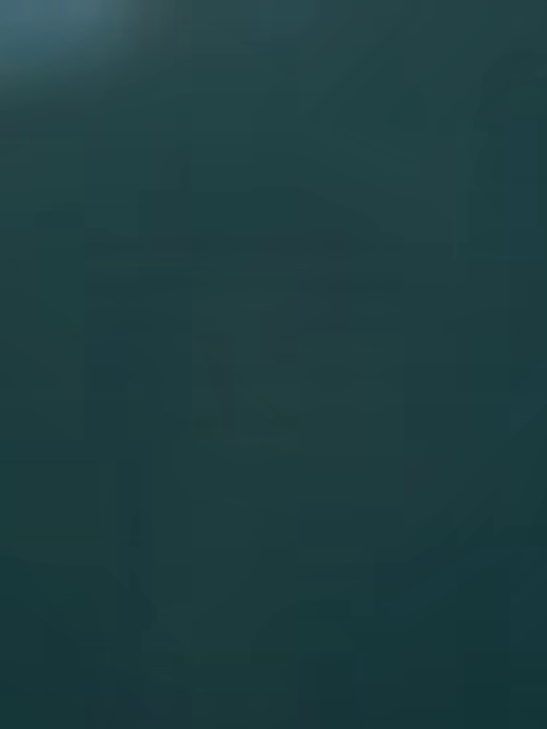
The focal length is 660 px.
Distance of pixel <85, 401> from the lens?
11.1 cm
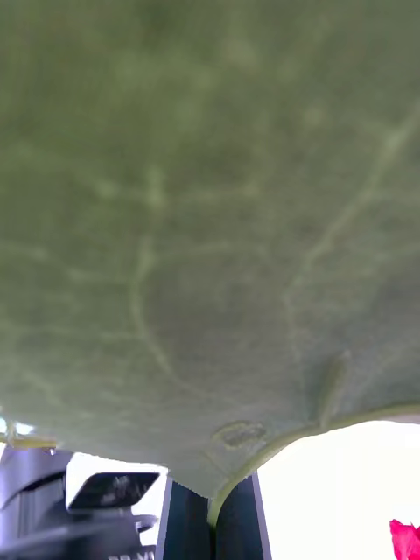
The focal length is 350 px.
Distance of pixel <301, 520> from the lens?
35.8 cm
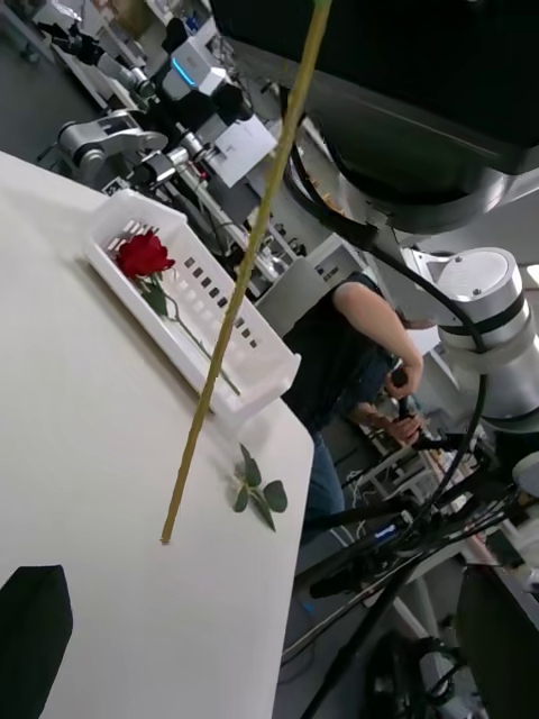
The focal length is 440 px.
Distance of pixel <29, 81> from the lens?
396.1 cm
